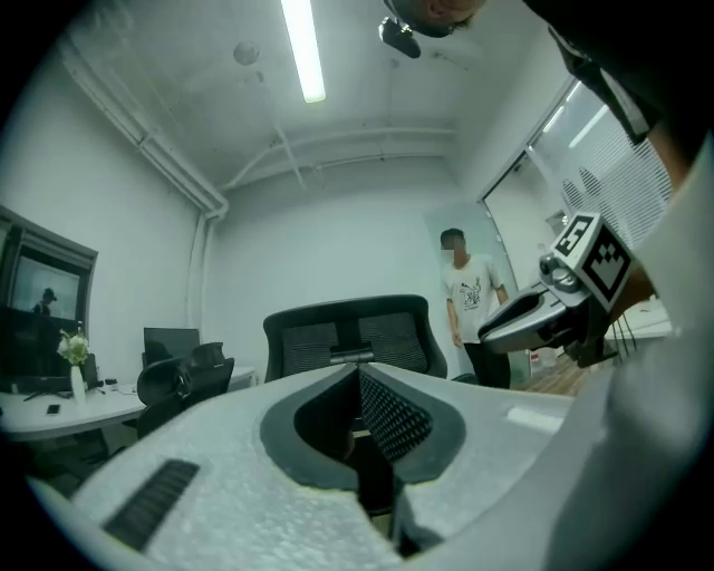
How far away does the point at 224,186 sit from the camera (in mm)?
1961

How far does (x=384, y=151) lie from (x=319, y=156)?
3.253 feet

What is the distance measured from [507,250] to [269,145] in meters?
3.48

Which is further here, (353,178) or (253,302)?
(353,178)

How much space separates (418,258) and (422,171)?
1.52 metres

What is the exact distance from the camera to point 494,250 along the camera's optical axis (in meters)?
1.92

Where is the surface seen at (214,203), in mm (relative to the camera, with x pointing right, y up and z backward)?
(-2139, 1203, -1940)

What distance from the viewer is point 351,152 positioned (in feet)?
6.99

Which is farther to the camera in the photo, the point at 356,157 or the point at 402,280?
the point at 356,157

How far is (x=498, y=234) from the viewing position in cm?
190.8

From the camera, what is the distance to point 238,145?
1557 mm

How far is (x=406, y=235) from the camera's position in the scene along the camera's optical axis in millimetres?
2013

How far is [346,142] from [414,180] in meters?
1.13

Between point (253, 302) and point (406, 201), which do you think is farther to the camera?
point (406, 201)

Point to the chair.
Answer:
(354, 335)

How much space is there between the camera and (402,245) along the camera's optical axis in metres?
1.99

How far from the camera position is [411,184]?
2196 mm

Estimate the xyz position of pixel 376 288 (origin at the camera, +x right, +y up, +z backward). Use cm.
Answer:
(21.8, -5.6, -187.9)
